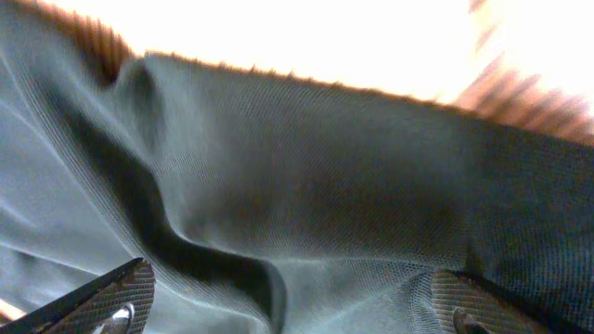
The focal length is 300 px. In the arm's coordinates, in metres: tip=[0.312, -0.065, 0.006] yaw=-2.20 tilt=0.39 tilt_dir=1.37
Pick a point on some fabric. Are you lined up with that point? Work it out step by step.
Fabric: at (295, 193)
Where the gripper would land: (308, 244)
Gap right in the image ≈ -0.007 m
Gap up in the image ≈ 0.017 m
Image right, in the arm's axes = (cos(yaw), sin(yaw)) = (cos(-2.20), sin(-2.20)) = (-0.589, -0.808)
Image up, in the arm's axes = (-sin(yaw), cos(yaw)) = (0.808, -0.589)
Move = gap right × image right + gap up × image up = -0.007 × (-0.589, -0.808) + 0.017 × (0.808, -0.589) = (0.018, -0.004) m
Target = tip + move = (0.312, -0.065) + (0.018, -0.004) = (0.330, -0.069) m
Distance to move = √(0.018² + (-0.004)²) = 0.018 m
Lined up (within 0.02 m)? 0.018 < 0.02, so yes
